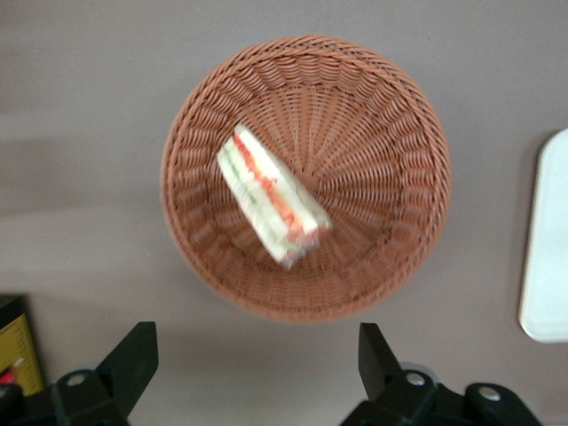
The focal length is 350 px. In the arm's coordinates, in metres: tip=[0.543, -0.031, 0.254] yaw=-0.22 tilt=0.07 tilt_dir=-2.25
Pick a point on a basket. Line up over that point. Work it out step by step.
Basket: pixel (342, 115)
Spot straight below the gripper: (275, 244)
Offset right in the image ≈ 0.067 m
Offset up in the image ≈ 0.109 m
Image right, in the arm's axes = (cos(yaw), sin(yaw)) = (cos(-0.22), sin(-0.22)) = (0.976, -0.218)
Image up, in the arm's axes = (-sin(yaw), cos(yaw)) = (0.218, 0.976)
Move = offset right * image right + offset up * image up = 0.067 * (0.976, -0.218) + 0.109 * (0.218, 0.976) = (0.089, 0.092) m
Target = tip + move = (0.543, -0.031) + (0.089, 0.092) = (0.632, 0.061) m
Distance to move = sqrt(0.089^2 + 0.092^2) = 0.128 m
Already lined up (within 0.02 m)? 0.128 >= 0.02, so no
